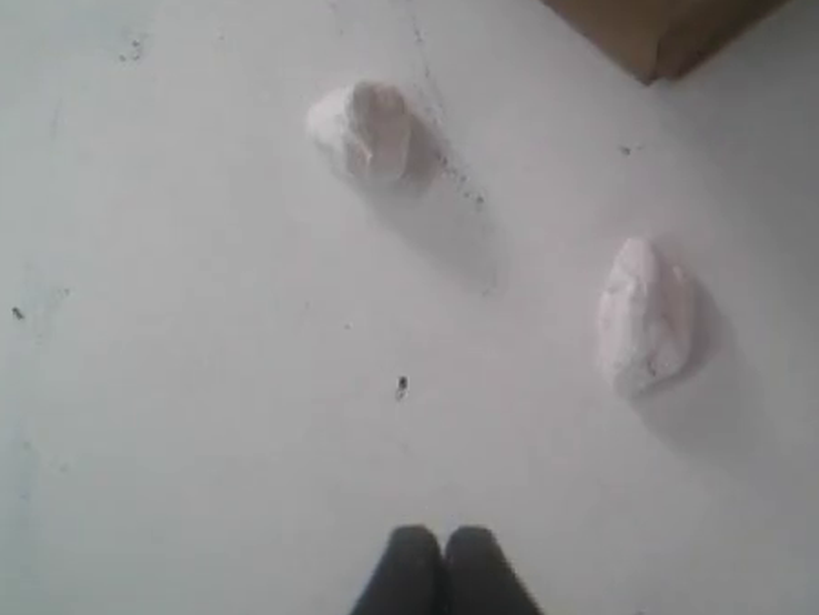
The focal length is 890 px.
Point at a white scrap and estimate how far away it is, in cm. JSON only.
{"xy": [648, 299], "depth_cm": 18.3}
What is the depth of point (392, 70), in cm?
18.8
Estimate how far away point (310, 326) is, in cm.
20.1
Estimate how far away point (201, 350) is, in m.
0.208
